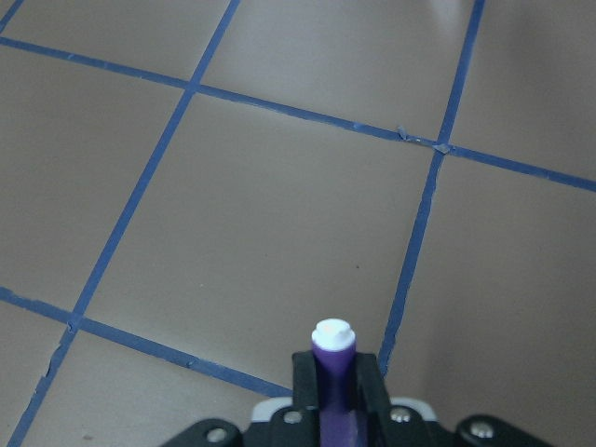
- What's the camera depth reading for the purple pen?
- I'd estimate 13.9 centimetres.
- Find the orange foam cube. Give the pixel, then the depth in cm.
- I can't see the orange foam cube here.
